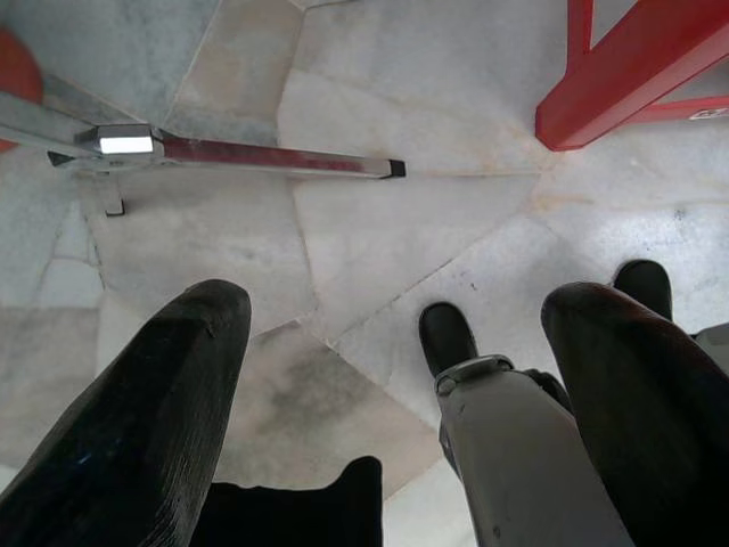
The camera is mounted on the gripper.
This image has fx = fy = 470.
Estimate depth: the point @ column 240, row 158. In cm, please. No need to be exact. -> 41cm.
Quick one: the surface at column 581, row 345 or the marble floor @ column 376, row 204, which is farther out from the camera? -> The marble floor @ column 376, row 204.
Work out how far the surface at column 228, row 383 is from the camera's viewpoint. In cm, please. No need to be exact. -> 9cm.
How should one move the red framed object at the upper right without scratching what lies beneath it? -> Lift it rather than drag it.
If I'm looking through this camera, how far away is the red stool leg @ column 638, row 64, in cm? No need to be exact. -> 39cm.
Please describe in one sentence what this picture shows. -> The picture shows a downward view past dark gripper fingers, with part of a red frame at the upper right and a metal bar with a reddish section at the upper left.
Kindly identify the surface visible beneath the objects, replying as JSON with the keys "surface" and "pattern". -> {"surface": "pale marble floor", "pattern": "irregularly shaped slabs"}
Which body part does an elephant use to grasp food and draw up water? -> Its trunk.
